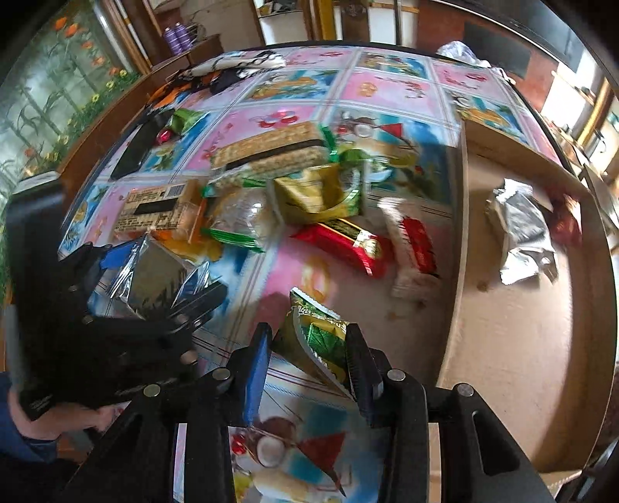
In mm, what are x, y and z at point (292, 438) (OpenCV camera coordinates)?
(-8, 109, 123)

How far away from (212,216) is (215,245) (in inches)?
1.03

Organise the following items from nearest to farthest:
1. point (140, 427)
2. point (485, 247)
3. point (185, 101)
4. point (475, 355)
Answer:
point (140, 427)
point (475, 355)
point (485, 247)
point (185, 101)

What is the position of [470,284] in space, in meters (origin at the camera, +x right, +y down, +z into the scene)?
(0.117, 0.012, 0.140)

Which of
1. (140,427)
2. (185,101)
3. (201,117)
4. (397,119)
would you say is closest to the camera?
(140,427)

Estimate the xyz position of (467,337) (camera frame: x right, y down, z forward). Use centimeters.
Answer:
(10.8, 4.7, 12.7)

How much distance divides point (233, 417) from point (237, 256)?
0.13 meters

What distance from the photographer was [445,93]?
243mm

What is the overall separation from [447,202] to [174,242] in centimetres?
24.3

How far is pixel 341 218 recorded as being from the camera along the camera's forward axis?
0.15 m

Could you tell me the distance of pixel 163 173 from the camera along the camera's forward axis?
0.792 feet

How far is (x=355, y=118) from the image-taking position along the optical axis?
0.23 meters

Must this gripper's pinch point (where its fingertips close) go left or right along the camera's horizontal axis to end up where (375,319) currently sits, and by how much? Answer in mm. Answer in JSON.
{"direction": "right", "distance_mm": 44}

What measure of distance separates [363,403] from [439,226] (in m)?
0.15

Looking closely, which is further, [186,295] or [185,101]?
[185,101]

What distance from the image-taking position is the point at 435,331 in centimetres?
13.6

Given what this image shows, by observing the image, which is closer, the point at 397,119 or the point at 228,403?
the point at 228,403

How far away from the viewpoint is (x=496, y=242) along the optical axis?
146mm

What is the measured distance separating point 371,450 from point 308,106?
0.34 meters

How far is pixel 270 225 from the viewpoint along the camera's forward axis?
161 mm

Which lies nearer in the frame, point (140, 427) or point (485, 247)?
point (140, 427)

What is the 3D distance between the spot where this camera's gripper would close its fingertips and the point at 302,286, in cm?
4.0

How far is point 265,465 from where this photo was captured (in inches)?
4.56

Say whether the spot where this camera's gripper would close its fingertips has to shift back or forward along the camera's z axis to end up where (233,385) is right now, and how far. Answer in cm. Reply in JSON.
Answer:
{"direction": "back", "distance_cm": 5.5}

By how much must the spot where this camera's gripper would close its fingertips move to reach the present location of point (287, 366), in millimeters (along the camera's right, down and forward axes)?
(-13, 27, 12)

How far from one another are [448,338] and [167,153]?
0.36 meters

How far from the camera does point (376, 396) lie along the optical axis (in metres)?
0.07
